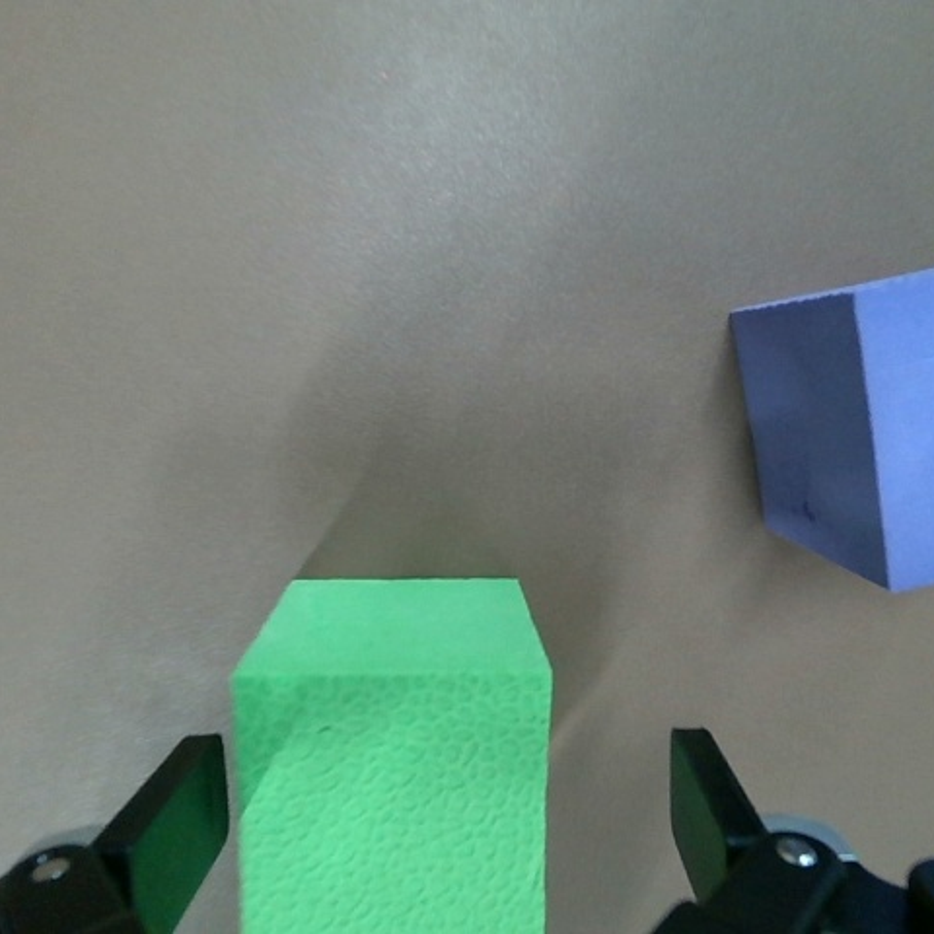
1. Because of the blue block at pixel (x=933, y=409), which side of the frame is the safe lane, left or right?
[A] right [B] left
B
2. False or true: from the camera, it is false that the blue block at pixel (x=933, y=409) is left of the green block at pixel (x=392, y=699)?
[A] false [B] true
B
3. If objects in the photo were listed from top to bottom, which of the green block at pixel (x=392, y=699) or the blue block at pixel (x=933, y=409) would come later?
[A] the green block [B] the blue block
A
